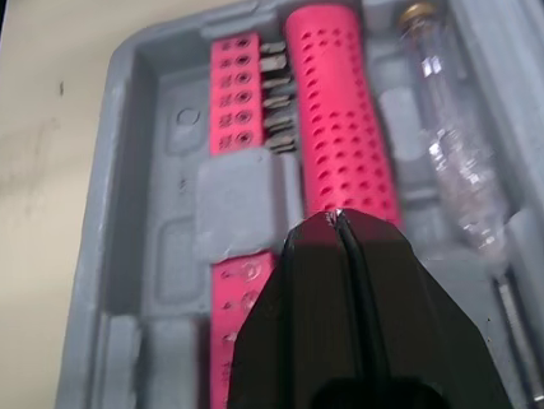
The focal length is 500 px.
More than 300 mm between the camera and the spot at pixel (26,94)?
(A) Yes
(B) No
B
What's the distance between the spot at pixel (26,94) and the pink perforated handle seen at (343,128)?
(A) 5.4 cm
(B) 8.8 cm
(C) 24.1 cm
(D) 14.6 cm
D
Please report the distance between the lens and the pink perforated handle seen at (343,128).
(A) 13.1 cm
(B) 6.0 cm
A
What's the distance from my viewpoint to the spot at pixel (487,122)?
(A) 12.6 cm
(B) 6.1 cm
A
